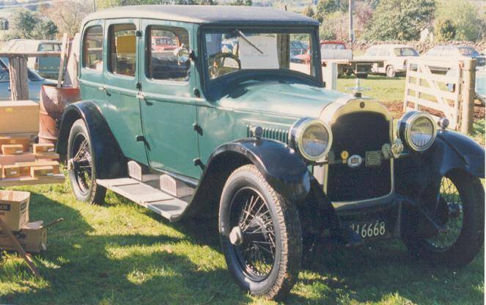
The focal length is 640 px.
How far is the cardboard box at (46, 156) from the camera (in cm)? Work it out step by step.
Edge pixels: (35, 156), (59, 156)
Real size ~ 19.6 cm
Size in pixels = 59 - 35 = 24 px
Distance = focal length * real size / size in pixels = 640 * 19.6 / 24 = 522.7 cm
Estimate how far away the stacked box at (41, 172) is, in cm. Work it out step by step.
Edge pixels: (30, 172), (53, 171)
Real size ~ 17.2 cm
Size in pixels = sqrt((53 - 30)**2 + (172 - 171)**2) = 23 px
Distance = focal length * real size / size in pixels = 640 * 17.2 / 23 = 478.6 cm
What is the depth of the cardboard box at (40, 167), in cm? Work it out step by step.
Edge pixels: (21, 170), (59, 167)
Real size ~ 29.3 cm
Size in pixels = sqrt((59 - 21)**2 + (170 - 167)**2) = 38 px
Distance = focal length * real size / size in pixels = 640 * 29.3 / 38 = 493.5 cm
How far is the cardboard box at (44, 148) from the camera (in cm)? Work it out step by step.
Edge pixels: (32, 148), (54, 148)
Real size ~ 17.9 cm
Size in pixels = 54 - 32 = 22 px
Distance = focal length * real size / size in pixels = 640 * 17.9 / 22 = 520.7 cm
